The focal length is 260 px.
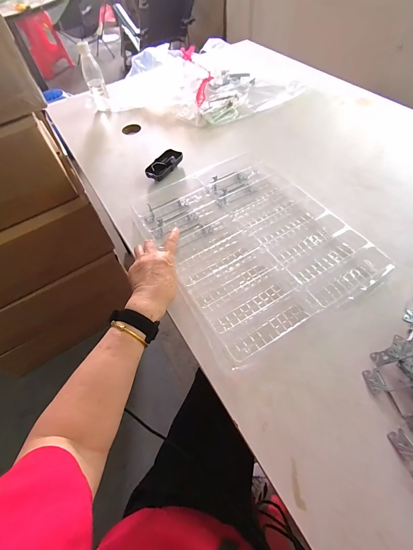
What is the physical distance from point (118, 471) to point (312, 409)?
0.849 m

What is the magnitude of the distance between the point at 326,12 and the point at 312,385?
2.105 meters

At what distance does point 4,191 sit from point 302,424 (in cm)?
85.9

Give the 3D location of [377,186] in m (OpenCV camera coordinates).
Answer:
(0.382, -0.198, 0.587)

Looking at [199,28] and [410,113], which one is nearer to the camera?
[410,113]

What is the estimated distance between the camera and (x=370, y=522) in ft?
0.994

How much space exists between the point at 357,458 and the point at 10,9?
2.682m

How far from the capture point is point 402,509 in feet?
1.008

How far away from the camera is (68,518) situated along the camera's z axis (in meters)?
0.212

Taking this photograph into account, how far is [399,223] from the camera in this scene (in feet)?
1.738

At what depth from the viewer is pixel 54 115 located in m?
0.858

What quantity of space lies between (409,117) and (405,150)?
17.2 cm

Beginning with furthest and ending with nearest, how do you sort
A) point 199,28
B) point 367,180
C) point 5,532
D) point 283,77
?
1. point 199,28
2. point 283,77
3. point 367,180
4. point 5,532

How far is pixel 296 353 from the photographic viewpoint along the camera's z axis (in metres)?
0.414

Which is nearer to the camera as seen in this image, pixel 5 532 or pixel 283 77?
pixel 5 532

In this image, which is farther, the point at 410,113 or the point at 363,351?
the point at 410,113

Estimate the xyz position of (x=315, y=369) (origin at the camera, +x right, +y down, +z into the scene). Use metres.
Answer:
(0.164, 0.143, 0.398)

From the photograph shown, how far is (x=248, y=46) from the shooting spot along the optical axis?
3.174 ft

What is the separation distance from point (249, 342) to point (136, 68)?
3.272 ft

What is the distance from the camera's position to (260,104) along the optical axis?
82.0 cm

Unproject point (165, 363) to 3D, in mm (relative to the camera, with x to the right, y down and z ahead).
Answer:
(-172, 373, 1109)

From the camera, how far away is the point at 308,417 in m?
0.362

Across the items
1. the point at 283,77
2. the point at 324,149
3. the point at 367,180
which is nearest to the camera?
the point at 367,180
